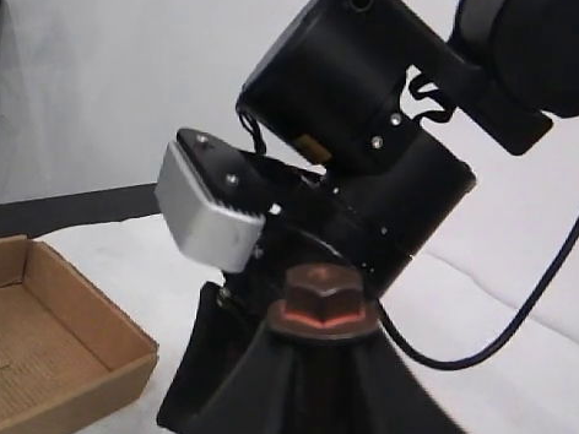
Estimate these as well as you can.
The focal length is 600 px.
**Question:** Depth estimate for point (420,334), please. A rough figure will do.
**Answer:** Somewhere near 65 cm.

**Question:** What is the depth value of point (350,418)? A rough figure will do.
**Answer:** Looks like 10 cm.

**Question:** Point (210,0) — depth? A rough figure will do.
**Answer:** Estimated at 97 cm.

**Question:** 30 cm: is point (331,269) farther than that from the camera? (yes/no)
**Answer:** no

